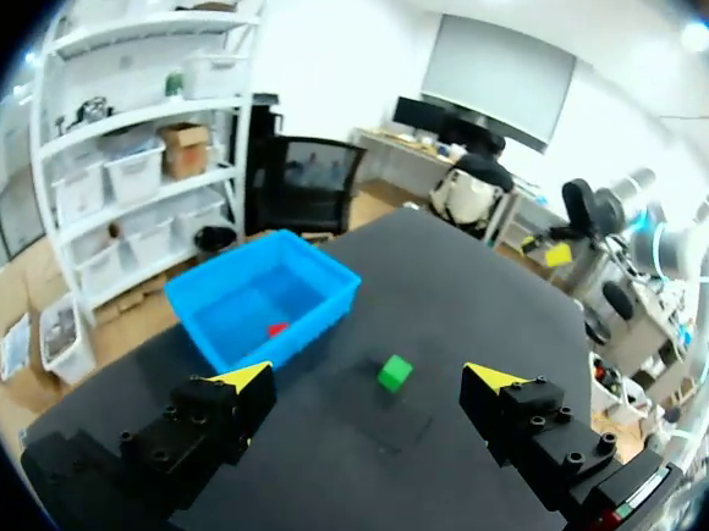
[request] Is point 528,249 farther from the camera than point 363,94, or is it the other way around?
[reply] point 363,94
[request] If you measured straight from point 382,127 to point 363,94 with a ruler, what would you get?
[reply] 64.4 centimeters
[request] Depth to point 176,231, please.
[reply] Maybe 118.3 centimeters.
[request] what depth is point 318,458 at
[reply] Roughly 21.8 centimeters from the viewpoint.
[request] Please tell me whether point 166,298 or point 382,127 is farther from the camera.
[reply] Point 382,127, I'd say.
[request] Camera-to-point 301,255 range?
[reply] Roughly 41.7 centimeters from the viewpoint.
